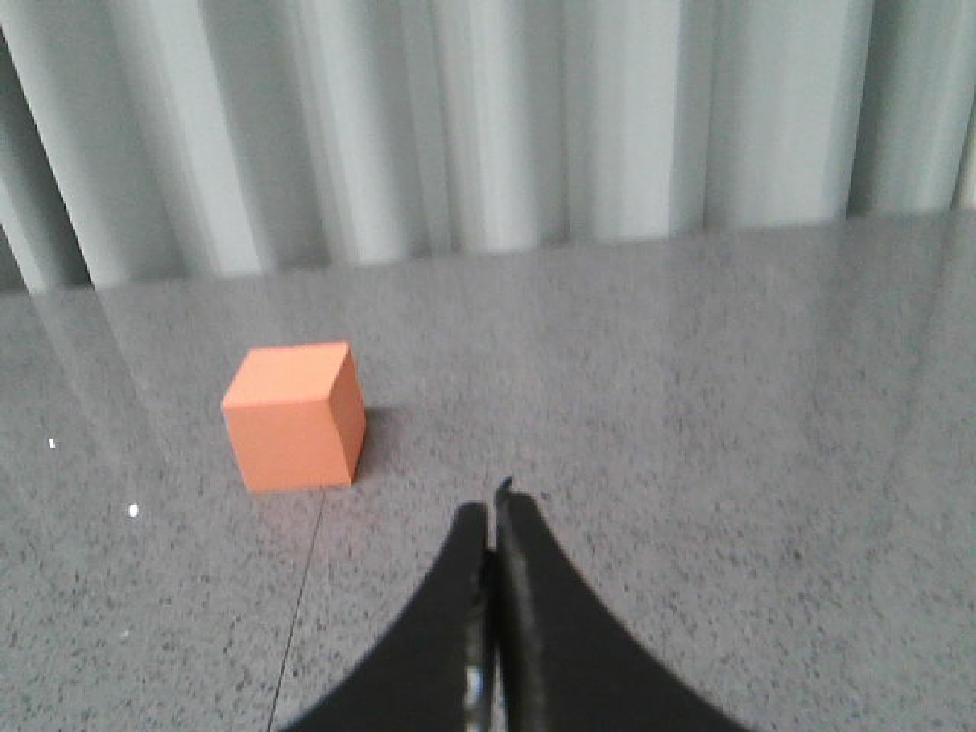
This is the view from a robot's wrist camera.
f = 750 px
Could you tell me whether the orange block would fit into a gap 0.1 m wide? Yes.
